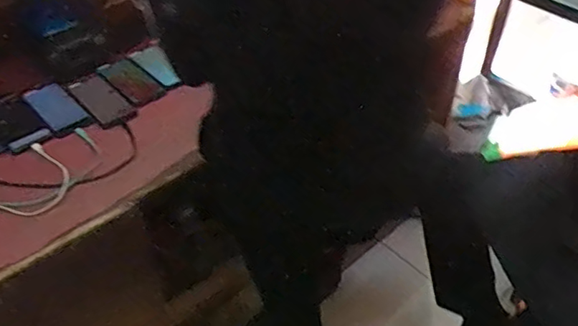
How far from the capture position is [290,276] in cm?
149.6

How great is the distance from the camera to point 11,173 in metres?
0.972

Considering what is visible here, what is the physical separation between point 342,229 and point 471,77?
1.190 m

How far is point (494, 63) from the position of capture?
231.2 centimetres

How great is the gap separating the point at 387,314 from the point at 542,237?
1.861 ft

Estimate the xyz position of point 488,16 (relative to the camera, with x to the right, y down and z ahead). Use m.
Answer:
(0.827, -0.605, 2.252)

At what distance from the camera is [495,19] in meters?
2.256

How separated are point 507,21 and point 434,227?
112.1cm

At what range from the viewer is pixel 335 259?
152.7cm

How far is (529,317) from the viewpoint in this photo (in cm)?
124.9

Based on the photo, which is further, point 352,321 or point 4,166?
point 352,321

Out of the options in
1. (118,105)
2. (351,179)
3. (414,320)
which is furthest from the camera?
(414,320)

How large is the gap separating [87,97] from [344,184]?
70.4cm

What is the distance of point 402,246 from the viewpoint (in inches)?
69.66

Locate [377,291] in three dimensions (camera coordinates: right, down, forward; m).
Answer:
(0.279, 0.406, 1.713)

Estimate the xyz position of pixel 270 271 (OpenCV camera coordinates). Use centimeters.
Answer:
(-5.0, 29.5, 147.6)

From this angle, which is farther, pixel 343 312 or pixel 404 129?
pixel 343 312

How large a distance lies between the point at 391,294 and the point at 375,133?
1.864ft

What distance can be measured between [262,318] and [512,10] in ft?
5.304

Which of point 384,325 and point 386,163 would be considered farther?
point 384,325

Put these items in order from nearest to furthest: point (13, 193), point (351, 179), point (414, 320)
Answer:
point (13, 193)
point (351, 179)
point (414, 320)

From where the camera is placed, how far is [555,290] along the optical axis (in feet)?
3.941

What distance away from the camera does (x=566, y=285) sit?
1176mm
